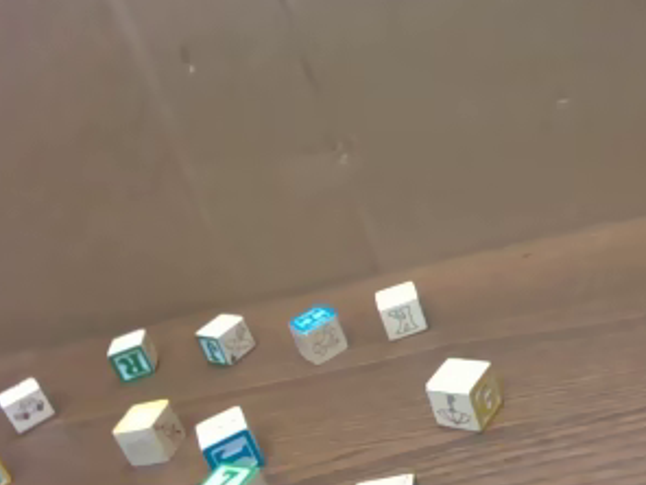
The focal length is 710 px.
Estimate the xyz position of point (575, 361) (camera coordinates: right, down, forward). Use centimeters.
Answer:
(15.8, 7.4, 42.3)

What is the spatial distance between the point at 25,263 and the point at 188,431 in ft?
1.15

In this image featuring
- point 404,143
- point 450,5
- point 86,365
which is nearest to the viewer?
point 450,5

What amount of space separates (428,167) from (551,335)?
20.9 centimetres

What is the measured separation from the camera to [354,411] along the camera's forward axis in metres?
0.46

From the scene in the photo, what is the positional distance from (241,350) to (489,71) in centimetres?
30.4

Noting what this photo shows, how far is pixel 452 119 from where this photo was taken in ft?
1.94

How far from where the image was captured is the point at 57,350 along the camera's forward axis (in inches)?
30.16

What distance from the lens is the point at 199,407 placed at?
0.55 m

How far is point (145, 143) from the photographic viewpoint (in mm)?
674

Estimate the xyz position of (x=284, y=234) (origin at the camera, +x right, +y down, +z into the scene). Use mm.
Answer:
(-32, -6, 675)

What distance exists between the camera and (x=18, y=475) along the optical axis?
1.804 feet

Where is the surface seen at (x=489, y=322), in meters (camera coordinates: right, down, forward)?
(0.122, 0.058, 0.503)

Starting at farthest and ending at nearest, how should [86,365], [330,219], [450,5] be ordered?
[86,365] → [330,219] → [450,5]

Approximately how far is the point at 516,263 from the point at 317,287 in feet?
0.65

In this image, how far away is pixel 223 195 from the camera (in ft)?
2.21

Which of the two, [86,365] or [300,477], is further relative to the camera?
[86,365]

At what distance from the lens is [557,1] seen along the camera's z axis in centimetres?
53.2

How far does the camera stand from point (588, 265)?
53.1cm

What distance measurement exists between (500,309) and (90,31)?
417 mm

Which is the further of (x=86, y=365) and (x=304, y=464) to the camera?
(x=86, y=365)

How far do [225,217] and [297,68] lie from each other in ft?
0.52

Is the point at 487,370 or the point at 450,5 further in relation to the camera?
the point at 450,5
